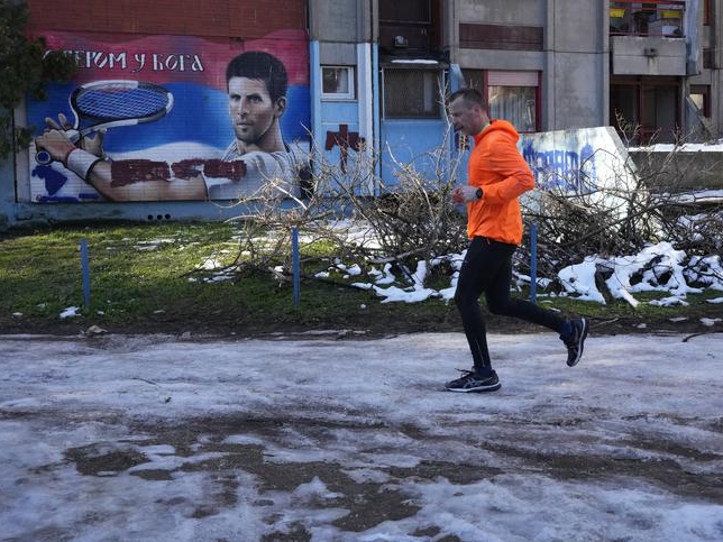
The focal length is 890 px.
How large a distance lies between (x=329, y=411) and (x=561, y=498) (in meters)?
1.90

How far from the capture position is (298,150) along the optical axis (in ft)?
66.7

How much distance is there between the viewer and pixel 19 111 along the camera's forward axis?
18576 millimetres

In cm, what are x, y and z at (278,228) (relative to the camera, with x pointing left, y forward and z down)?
(99, 1069, -51)

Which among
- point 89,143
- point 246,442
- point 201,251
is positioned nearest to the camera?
point 246,442

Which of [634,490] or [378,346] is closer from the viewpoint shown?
[634,490]

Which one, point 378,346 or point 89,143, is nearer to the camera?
point 378,346

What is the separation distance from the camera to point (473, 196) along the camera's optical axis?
5.36 metres

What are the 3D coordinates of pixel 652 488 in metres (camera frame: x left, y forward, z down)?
(-1.26, 3.86, 0.94)

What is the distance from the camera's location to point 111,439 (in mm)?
4700

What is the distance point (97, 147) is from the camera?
1913 centimetres

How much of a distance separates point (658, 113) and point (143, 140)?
612 inches

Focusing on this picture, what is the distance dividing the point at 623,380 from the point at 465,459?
2049 mm

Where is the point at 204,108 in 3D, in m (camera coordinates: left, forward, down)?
(3.47, 19.82, -3.61)

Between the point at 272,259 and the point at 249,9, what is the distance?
1106cm

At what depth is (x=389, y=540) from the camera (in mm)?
3311

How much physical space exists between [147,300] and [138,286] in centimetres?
70

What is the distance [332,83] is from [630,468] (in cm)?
1769

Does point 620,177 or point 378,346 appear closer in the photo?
point 378,346

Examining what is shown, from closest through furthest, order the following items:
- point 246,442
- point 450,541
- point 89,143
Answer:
1. point 450,541
2. point 246,442
3. point 89,143

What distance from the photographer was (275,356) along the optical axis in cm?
715

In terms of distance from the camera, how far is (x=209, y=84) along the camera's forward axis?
1987 centimetres

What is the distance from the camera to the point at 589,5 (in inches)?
910
